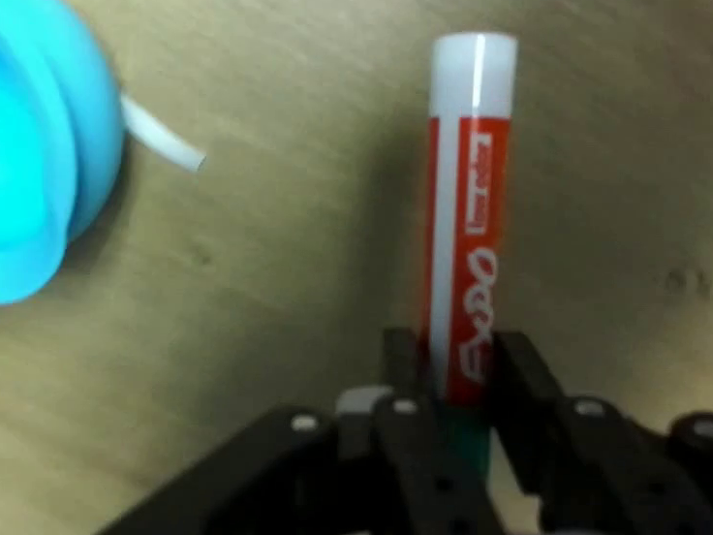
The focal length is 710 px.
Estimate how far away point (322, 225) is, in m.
0.275
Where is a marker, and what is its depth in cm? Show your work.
Location: (473, 55)
Endpoints: (446, 404), (476, 33)
Apparent size = √((476 - 446)² + (404 - 33)²) = 372 px
True size ≈ 8.1 cm
Depth = focal length × true size / apparent size = 710 × 8.1 / 372 = 15.5 cm
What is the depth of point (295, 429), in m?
0.117
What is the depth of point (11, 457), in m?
0.333
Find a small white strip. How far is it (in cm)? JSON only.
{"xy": [154, 135], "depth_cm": 26.5}
